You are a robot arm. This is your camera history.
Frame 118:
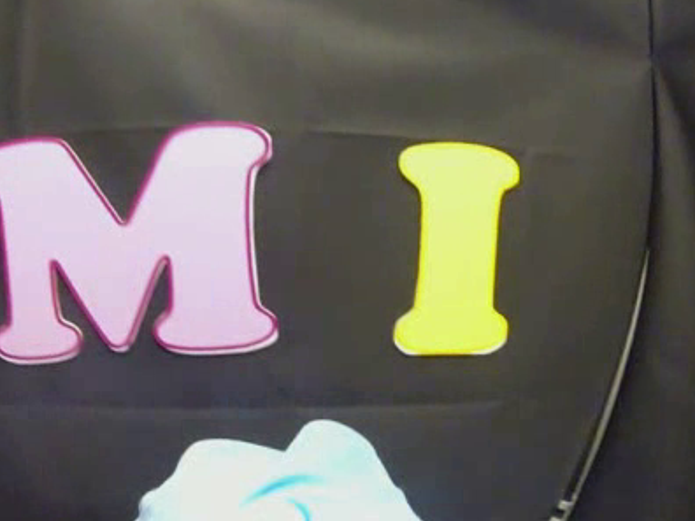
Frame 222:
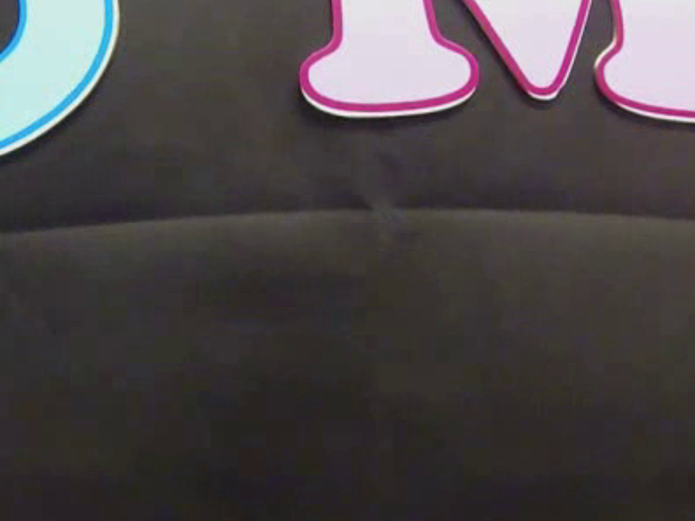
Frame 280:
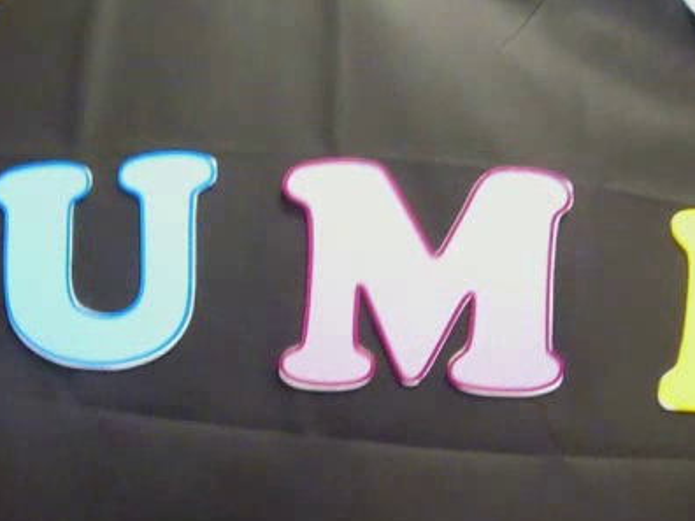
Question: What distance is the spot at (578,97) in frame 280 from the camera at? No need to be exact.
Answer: It's 71 cm away.

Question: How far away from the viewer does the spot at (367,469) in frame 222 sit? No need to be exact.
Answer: 42 cm from the camera.

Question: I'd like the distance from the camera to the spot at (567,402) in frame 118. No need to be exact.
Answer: Somewhere near 80 cm.

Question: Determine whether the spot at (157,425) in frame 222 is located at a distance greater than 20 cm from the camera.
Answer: yes

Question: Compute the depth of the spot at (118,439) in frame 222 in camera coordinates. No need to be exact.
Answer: It's 41 cm away.

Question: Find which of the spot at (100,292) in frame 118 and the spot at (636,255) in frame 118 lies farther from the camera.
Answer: The spot at (636,255) in frame 118, it's more distant.

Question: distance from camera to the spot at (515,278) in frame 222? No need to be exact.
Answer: I'd estimate 39 cm.

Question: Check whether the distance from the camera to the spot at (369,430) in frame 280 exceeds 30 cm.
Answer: yes

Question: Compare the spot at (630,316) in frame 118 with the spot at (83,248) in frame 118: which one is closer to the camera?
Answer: the spot at (83,248) in frame 118

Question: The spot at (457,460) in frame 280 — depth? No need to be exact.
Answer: Approximately 66 cm.

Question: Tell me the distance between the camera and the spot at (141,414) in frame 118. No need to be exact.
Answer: Around 65 cm.

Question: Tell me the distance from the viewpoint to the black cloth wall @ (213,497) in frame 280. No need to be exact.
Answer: Maybe 65 cm.

